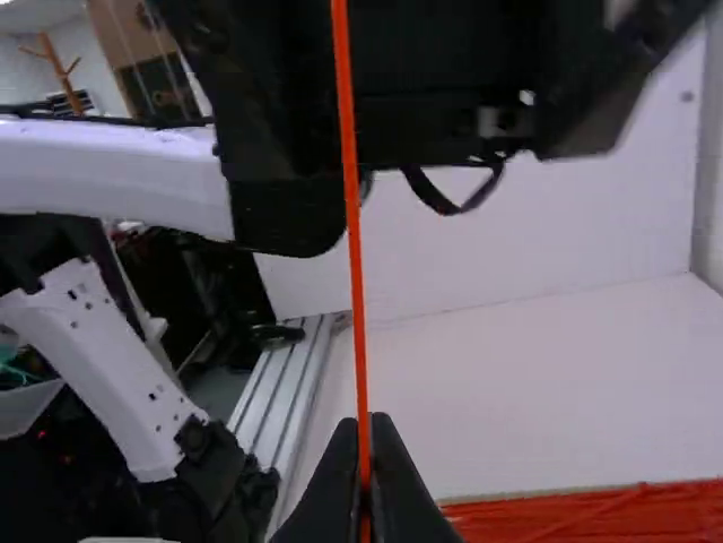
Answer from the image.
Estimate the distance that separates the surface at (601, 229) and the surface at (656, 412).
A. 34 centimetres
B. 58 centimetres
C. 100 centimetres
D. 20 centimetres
A. 34 centimetres
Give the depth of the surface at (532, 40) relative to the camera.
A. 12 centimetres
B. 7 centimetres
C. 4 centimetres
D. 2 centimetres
A. 12 centimetres
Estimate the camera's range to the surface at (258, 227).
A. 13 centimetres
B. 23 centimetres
B. 23 centimetres
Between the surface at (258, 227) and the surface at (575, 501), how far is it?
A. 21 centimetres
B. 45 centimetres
B. 45 centimetres
